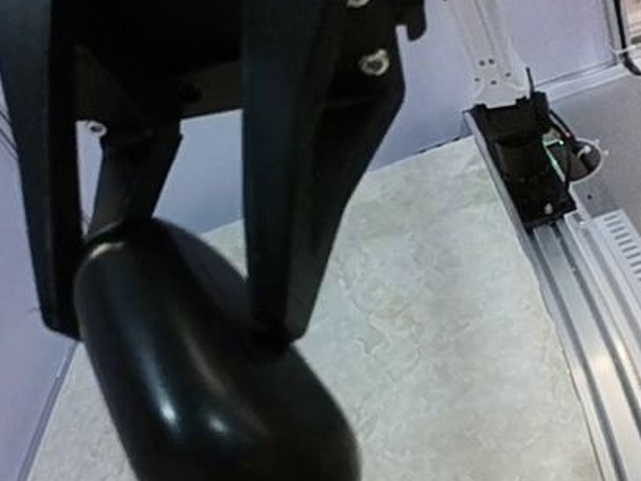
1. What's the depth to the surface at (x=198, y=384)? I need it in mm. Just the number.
68
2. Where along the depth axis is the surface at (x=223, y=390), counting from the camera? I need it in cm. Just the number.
6.8
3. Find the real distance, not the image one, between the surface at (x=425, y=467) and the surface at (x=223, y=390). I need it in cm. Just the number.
43.1
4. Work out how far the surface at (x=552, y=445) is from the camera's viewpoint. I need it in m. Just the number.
0.405
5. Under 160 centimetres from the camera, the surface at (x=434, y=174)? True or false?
true
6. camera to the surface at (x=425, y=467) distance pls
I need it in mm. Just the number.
443
